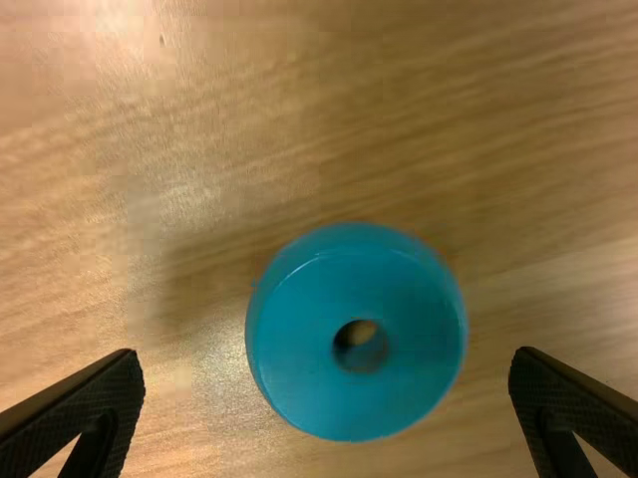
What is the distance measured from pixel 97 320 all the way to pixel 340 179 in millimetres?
84

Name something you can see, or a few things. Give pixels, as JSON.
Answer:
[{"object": "light blue ring", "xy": [299, 350]}]

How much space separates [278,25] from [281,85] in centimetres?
1.5

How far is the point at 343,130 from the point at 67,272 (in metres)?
0.090

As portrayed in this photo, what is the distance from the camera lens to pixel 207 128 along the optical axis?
10.7 centimetres

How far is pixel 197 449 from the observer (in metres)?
0.128

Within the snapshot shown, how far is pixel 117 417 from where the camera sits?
0.071 meters

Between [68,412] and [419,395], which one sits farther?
[419,395]

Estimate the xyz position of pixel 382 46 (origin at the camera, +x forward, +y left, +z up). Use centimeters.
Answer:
(10.6, -1.6, 5.2)

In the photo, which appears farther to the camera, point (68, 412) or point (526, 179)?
point (526, 179)

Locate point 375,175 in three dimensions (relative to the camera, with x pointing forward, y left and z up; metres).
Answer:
(0.113, -0.015, 0.018)

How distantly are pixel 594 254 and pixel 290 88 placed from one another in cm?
10.8

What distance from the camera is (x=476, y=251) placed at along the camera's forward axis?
120mm

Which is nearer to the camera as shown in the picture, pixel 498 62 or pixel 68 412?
pixel 68 412

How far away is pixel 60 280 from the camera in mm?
113

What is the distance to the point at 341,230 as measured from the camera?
0.103m

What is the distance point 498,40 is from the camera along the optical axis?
108 millimetres

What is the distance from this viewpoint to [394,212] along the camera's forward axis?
0.116 metres
